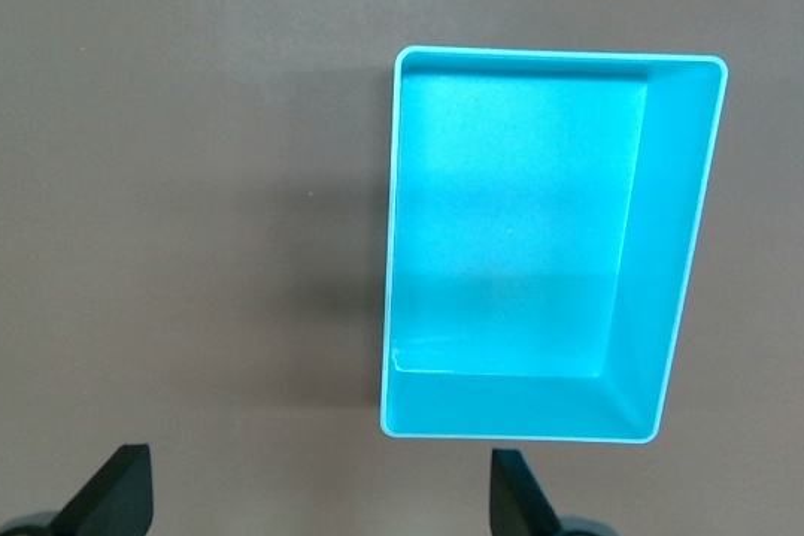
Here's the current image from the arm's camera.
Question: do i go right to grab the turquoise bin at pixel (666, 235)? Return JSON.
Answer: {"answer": true}

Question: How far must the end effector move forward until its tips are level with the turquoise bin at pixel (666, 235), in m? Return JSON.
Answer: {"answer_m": 0.323}

